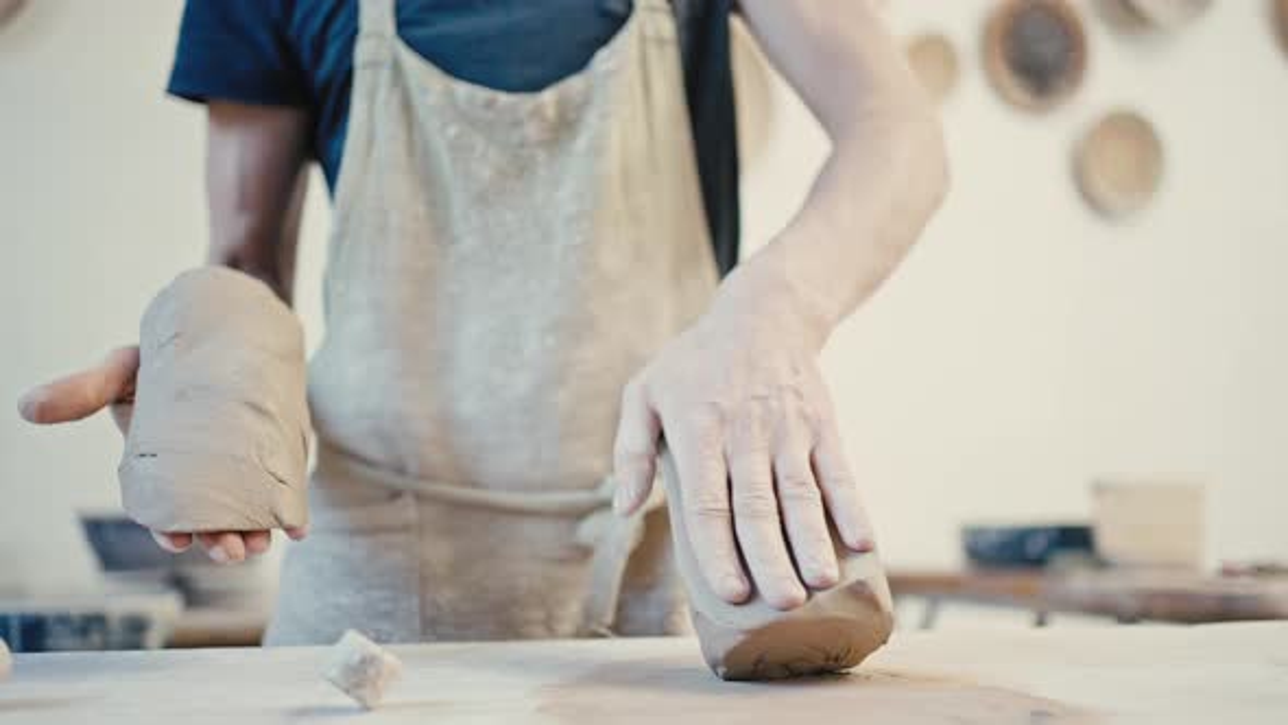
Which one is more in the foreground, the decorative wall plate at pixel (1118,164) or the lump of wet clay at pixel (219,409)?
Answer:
the lump of wet clay
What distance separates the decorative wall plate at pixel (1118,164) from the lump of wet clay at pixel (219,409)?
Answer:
9.0 ft
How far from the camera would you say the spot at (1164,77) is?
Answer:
12.1 ft
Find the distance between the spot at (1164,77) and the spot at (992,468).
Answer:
2.7 ft
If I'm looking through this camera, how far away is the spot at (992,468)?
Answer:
11.6 ft
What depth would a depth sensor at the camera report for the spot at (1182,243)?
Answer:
12.1 ft
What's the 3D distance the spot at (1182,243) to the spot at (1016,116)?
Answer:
1.3 ft
